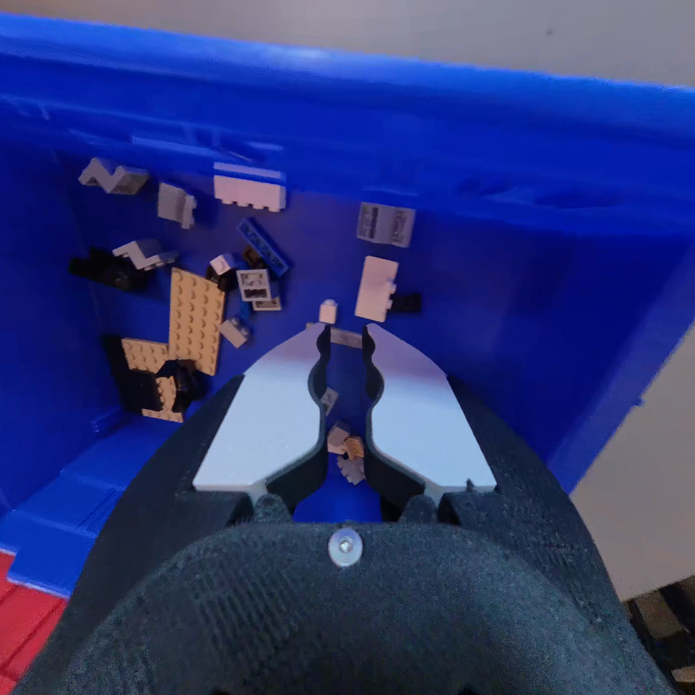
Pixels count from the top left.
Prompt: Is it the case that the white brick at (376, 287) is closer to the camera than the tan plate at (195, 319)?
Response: Yes.

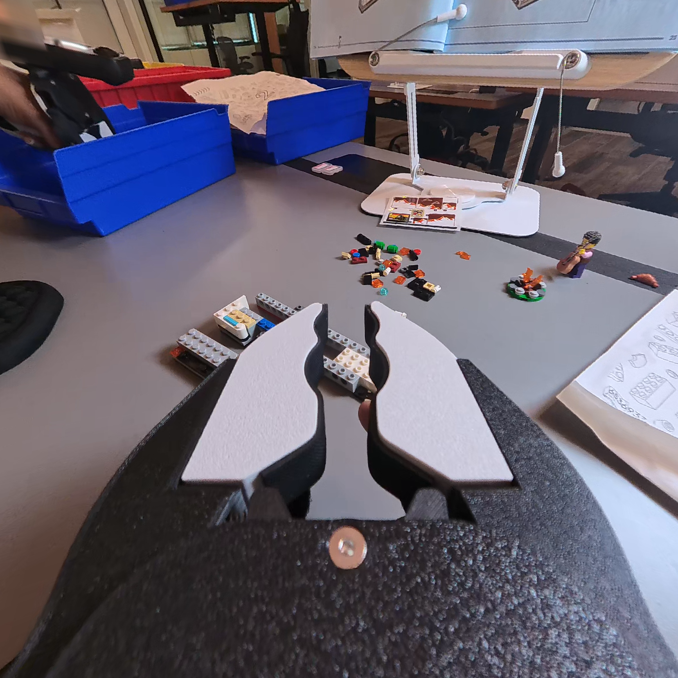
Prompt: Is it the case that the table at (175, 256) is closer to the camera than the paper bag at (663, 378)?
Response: No.

